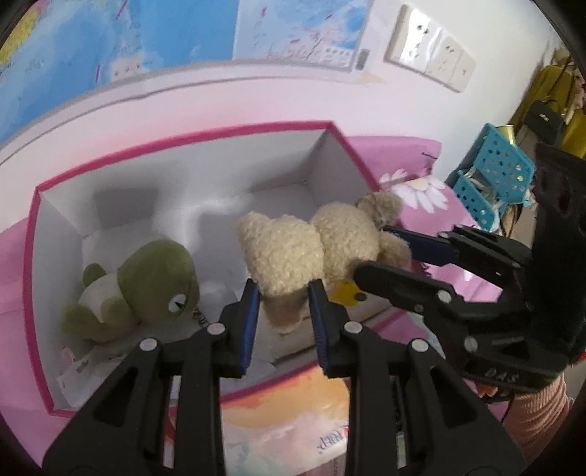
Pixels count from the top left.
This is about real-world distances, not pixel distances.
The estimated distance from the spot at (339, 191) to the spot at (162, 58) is 203 mm.
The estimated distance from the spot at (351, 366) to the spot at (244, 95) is 220 mm.
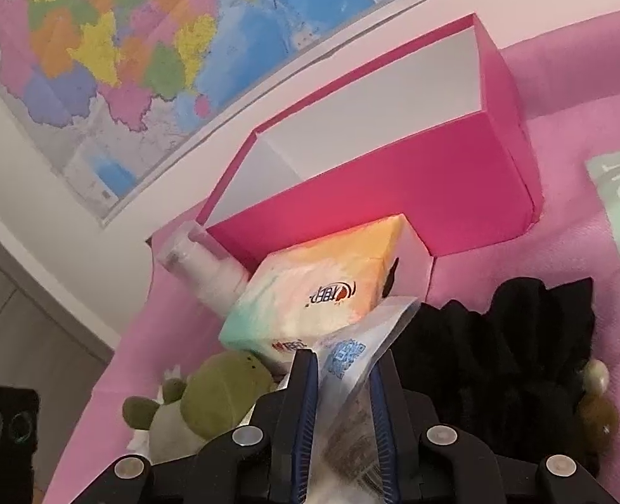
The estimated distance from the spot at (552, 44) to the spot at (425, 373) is 319 mm.
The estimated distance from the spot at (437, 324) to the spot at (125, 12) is 540 mm.
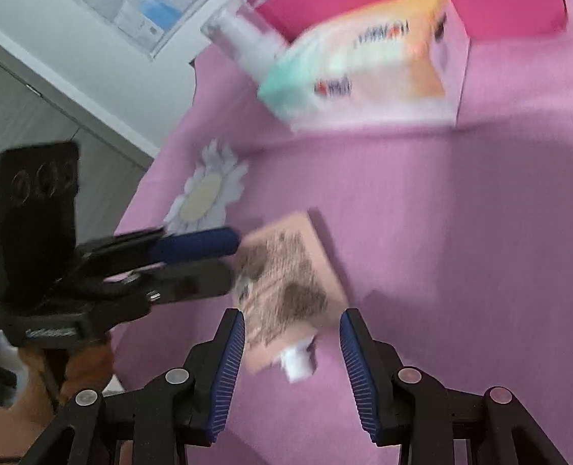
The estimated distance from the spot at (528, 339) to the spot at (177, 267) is 153 mm.
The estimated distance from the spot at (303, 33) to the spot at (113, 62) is 927 mm.
